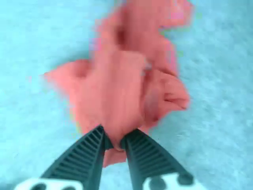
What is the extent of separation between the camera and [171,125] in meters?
0.242

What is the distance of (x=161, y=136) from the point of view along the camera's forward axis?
0.244 m

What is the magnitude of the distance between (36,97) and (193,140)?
0.775 ft

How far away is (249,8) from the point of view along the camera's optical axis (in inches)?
9.07

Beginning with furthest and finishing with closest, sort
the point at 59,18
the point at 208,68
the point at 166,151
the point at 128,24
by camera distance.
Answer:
1. the point at 59,18
2. the point at 208,68
3. the point at 128,24
4. the point at 166,151

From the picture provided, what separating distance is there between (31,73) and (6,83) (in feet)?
0.148

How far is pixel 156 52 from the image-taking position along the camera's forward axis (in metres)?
0.212

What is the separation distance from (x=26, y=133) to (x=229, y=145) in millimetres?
288

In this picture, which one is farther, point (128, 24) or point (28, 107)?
point (28, 107)

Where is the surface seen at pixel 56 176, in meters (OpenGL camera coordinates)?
(-0.030, -0.035, -0.077)

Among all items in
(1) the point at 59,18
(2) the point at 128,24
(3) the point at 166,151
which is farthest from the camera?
(1) the point at 59,18

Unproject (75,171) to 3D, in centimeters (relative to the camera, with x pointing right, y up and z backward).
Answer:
(-2.3, -3.4, -8.1)

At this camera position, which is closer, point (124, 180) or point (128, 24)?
point (128, 24)

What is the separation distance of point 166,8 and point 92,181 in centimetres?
20.7

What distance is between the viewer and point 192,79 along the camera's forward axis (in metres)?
0.240

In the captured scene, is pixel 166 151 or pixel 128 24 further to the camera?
pixel 128 24

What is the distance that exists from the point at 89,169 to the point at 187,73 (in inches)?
7.74

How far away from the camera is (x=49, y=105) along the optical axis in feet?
0.888

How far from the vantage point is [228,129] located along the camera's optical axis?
0.231m

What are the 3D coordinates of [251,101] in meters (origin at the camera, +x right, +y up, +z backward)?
(0.160, -0.007, -0.228)

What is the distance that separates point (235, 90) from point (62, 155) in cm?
22.7

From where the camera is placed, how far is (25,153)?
27.5 centimetres

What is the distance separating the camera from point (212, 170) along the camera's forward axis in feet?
0.763
